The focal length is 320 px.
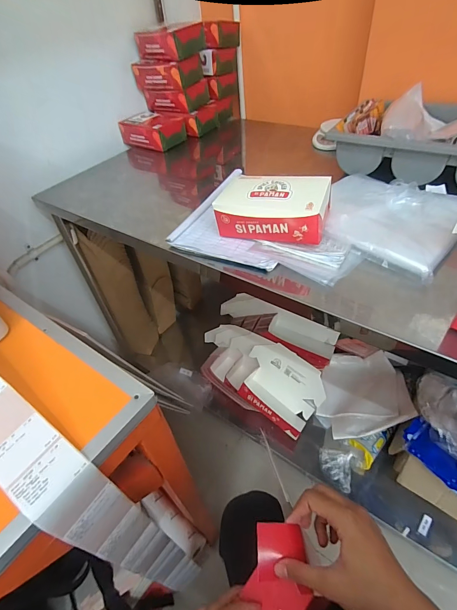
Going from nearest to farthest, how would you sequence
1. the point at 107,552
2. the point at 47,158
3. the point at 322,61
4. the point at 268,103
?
the point at 107,552, the point at 47,158, the point at 322,61, the point at 268,103

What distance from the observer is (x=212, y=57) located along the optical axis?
986 mm

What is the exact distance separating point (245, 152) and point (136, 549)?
49.76 inches

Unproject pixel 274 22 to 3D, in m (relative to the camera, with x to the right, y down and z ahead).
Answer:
(0.144, -0.886, 1.007)

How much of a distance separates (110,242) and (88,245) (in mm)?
62

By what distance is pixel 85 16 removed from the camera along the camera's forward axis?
0.846 meters

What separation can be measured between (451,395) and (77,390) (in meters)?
0.893

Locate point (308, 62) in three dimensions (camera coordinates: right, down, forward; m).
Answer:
(0.255, -0.774, 1.029)

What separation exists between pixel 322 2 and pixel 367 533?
1.260 m

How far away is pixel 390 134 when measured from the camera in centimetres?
64.5

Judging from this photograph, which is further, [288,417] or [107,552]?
[288,417]

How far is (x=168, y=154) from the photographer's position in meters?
0.956

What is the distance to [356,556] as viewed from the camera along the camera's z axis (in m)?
0.298

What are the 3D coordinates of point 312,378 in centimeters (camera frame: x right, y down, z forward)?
(28.5, 24.9, 109.4)

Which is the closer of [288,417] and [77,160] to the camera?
[77,160]

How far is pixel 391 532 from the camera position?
0.886 meters

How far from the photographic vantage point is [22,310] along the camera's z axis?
49.9 centimetres

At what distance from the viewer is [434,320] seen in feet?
1.434

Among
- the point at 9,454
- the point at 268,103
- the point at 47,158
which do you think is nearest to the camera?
the point at 9,454

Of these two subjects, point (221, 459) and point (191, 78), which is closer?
point (191, 78)

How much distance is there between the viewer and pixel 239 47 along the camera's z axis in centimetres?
107.7

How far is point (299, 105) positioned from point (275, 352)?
850 millimetres

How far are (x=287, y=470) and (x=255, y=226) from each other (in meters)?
0.819
